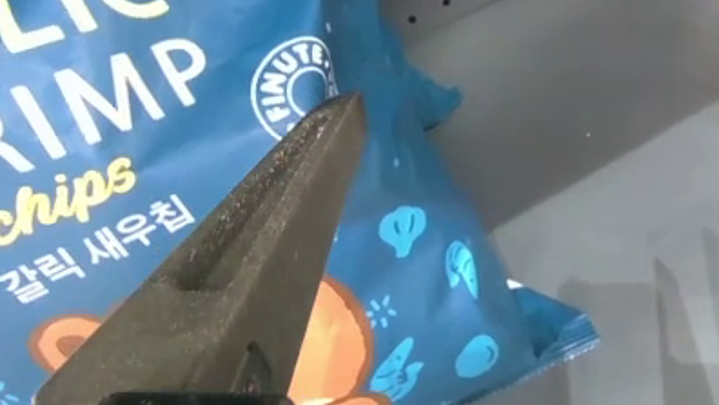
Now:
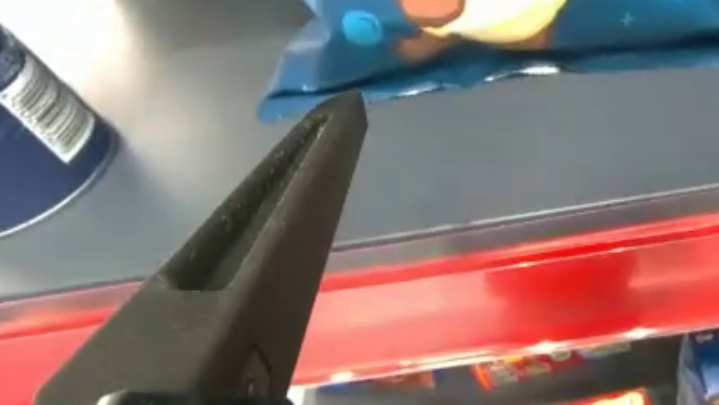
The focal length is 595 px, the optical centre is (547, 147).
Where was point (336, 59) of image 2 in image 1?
out of view
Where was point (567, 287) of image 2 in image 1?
out of view
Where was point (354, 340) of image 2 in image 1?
out of view
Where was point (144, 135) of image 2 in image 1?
out of view
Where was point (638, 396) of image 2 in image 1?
out of view
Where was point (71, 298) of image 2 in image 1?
out of view
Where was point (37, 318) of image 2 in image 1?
out of view
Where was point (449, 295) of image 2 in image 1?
out of view
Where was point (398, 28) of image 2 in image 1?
out of view
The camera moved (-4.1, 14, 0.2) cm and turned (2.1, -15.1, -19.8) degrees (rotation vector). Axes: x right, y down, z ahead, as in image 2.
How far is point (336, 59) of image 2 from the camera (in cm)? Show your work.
Match in image 1: out of view, so can't triangulate
Depth ≈ 22.8 cm
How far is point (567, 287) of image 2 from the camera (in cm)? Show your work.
Match in image 1: out of view, so can't triangulate
Depth ≈ 20.0 cm
